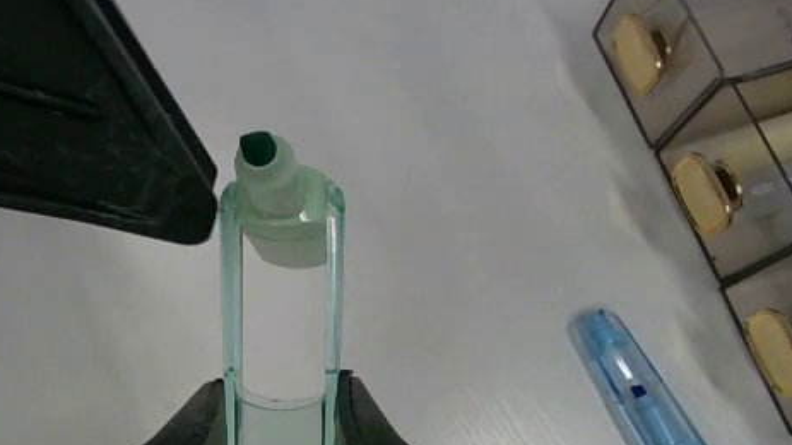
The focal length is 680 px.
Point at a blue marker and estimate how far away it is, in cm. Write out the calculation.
Pixel: (656, 428)
Edges: (623, 437), (677, 402)
Apparent size = √((677 − 623)² + (437 − 402)²) = 64 px
True size ≈ 2.9 cm
Depth = focal length × true size ÷ apparent size = 680 × 2.9 ÷ 64 = 30.8 cm
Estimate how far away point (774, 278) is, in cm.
29.8
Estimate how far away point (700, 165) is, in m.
0.308
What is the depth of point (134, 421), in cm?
31.1
